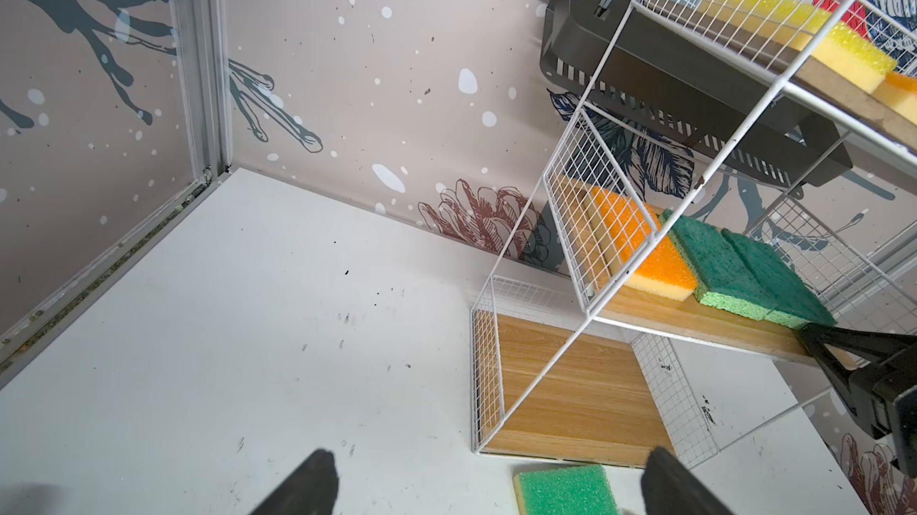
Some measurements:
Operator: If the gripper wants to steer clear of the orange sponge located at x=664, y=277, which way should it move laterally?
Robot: left
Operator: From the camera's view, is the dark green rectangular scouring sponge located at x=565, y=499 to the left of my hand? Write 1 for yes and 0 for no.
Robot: 0
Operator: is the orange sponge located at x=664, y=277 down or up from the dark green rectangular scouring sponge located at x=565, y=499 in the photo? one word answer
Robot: up
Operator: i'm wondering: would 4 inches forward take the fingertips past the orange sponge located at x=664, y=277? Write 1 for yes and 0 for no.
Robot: 0
